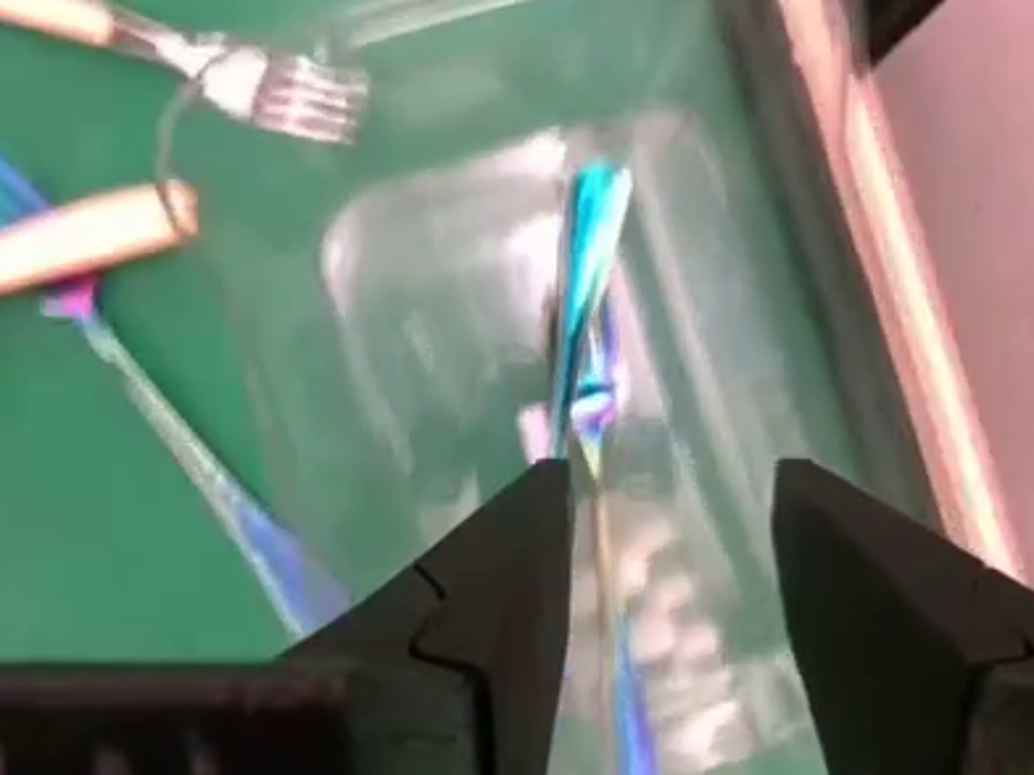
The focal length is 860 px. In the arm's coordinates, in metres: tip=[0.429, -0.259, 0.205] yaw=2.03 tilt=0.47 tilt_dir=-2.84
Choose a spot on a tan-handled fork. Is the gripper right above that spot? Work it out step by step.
Tan-handled fork: at (299, 96)
Spot straight below the gripper: (561, 462)
Offset right in the image: about -0.095 m
Offset up in the image: about 0.130 m
Image right, in the arm's axes = (cos(yaw), sin(yaw)) = (cos(2.03), sin(2.03)) = (-0.443, 0.896)
Image up, in the arm's axes = (-sin(yaw), cos(yaw)) = (-0.896, -0.443)
Move = offset right * image right + offset up * image up = -0.095 * (-0.443, 0.896) + 0.130 * (-0.896, -0.443) = (-0.074, -0.143) m
Goal = tip + move = (0.429, -0.259) + (-0.074, -0.143) = (0.355, -0.402) m
Length of the move = sqrt((-0.074)^2 + (-0.143)^2) = 0.161 m
Lined up (within 0.02 m)? 0.161 >= 0.02, so no
